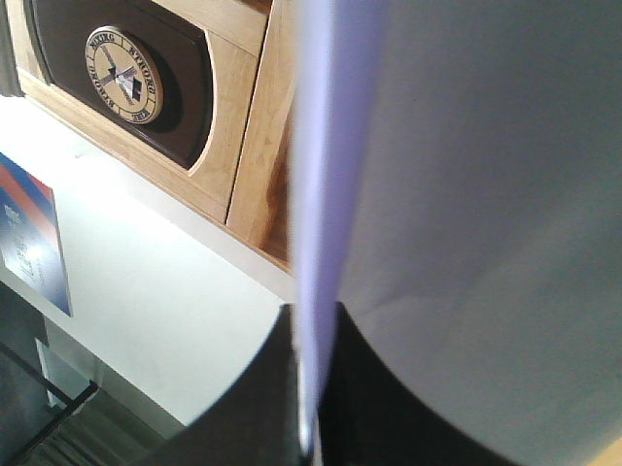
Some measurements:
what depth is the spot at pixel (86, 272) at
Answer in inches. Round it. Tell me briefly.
The distance from the camera to the spot at pixel (86, 272) is 49 in.
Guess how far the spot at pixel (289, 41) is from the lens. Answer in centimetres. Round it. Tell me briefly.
In this image, the depth of the spot at pixel (289, 41) is roughly 60 cm.
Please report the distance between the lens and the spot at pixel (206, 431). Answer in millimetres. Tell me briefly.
Measured from the camera, the spot at pixel (206, 431) is 65 mm away.
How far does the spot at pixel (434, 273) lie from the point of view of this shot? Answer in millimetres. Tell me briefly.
The camera is separated from the spot at pixel (434, 273) by 326 mm.
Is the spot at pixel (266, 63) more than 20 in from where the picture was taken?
Yes
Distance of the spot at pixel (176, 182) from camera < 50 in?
Yes
